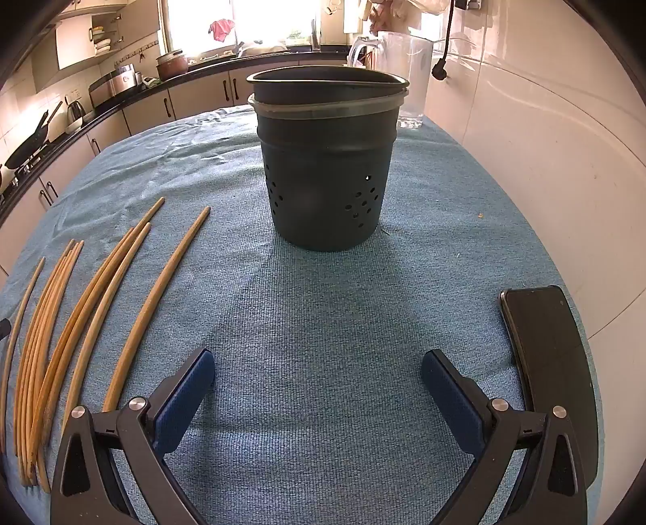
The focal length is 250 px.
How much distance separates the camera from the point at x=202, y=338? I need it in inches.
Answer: 4.6
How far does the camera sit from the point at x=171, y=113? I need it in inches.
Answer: 38.8
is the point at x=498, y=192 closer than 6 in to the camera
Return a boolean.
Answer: false
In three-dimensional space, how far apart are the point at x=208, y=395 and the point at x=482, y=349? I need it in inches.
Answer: 5.6
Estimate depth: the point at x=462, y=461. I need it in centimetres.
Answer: 7.7
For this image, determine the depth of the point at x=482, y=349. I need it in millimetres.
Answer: 110
